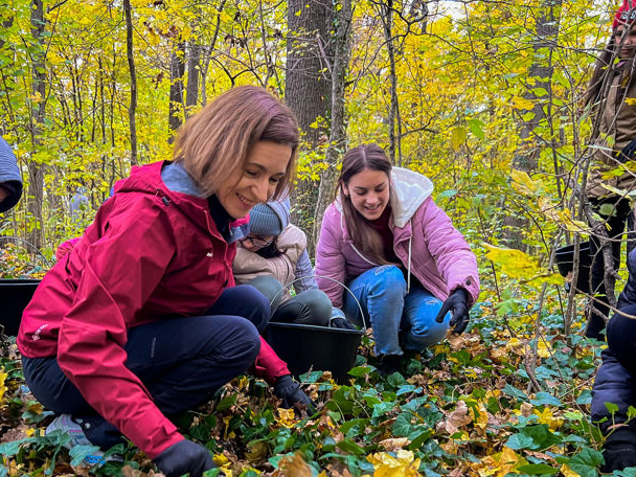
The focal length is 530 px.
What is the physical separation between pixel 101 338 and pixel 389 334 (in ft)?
5.31

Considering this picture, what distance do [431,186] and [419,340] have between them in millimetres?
850

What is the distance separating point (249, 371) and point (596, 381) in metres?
1.36

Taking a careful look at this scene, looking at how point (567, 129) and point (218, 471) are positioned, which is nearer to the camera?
point (218, 471)

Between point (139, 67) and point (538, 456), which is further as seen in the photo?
point (139, 67)

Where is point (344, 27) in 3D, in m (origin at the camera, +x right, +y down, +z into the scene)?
(0.23, -1.85, 4.62)

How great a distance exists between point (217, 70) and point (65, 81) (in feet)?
13.5

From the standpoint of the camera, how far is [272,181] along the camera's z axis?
1853 mm

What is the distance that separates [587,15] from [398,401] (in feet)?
10.7

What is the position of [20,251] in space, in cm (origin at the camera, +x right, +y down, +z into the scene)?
(-341, 15, 592)

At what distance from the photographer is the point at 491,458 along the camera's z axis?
1.64m

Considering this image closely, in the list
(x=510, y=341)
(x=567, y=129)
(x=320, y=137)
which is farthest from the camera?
(x=320, y=137)

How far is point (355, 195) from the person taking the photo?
2879mm

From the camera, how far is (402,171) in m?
3.02

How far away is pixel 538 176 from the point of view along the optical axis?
333cm

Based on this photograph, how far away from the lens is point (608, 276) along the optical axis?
292 centimetres

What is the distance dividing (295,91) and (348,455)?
4474 millimetres

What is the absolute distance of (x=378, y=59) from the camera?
622cm

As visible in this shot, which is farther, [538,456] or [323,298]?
[323,298]

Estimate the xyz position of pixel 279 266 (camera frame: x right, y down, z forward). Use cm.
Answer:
(-21, 15, 285)

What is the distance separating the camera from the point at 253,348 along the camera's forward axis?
184 centimetres

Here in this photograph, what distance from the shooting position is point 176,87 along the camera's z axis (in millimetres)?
11279

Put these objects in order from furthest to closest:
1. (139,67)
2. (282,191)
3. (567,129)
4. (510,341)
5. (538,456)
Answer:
(139,67) → (567,129) → (510,341) → (282,191) → (538,456)
